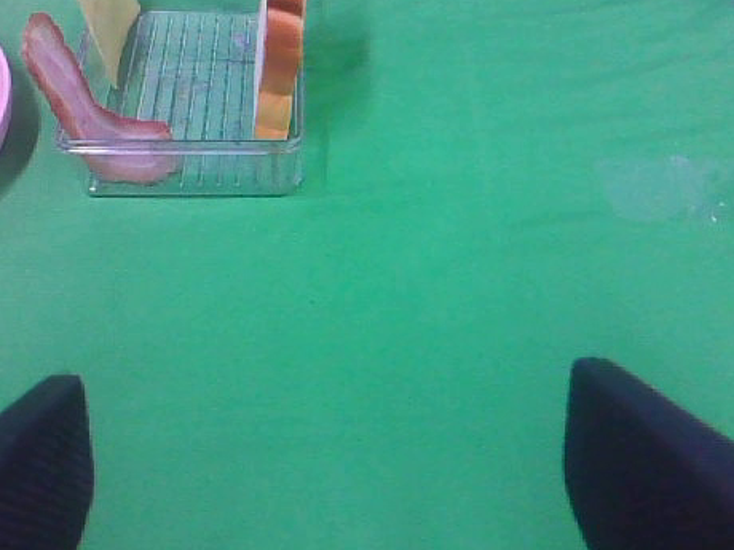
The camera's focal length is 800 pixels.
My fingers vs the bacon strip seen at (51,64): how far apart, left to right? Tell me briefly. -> 13.4 cm to the left, roughly.
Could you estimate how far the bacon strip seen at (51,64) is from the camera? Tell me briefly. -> Maybe 42.2 cm.
